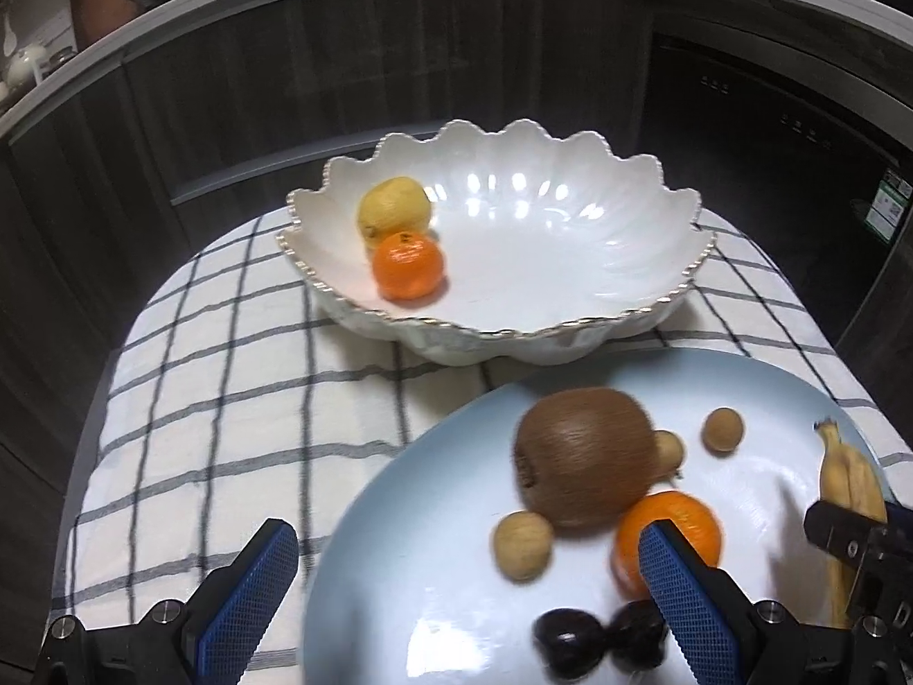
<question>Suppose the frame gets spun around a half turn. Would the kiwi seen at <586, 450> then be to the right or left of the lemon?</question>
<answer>left</answer>
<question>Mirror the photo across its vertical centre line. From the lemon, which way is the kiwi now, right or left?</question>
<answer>left</answer>
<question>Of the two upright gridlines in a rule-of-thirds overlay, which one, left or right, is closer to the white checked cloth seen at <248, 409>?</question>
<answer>left</answer>
